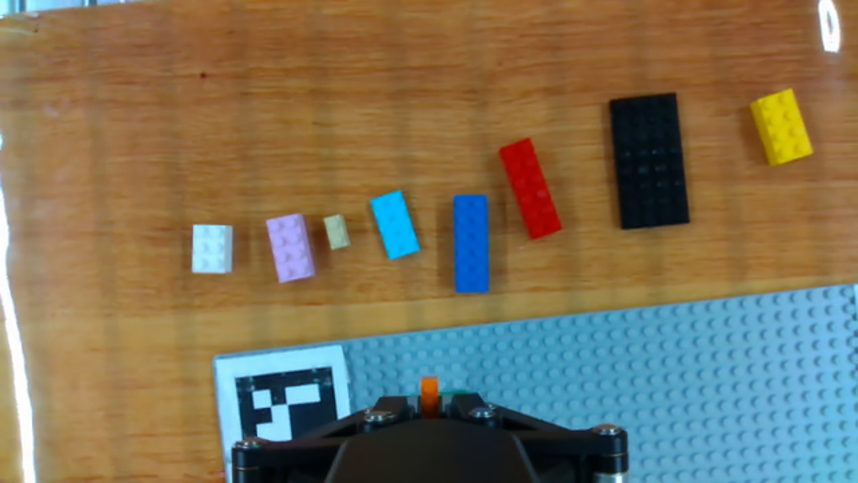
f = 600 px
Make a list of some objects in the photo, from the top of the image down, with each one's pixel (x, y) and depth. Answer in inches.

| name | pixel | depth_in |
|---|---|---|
| yellow lego brick | [779, 124] | 11.3 |
| black lego brick | [646, 141] | 11.7 |
| red lego brick | [523, 171] | 11.6 |
| blue lego brick | [390, 211] | 12.0 |
| blue lego brick | [471, 212] | 11.7 |
| white lego brick | [335, 227] | 11.8 |
| white lego brick | [212, 248] | 11.9 |
| pink lego brick | [292, 255] | 11.9 |
| light blue lego brick | [764, 388] | 11.7 |

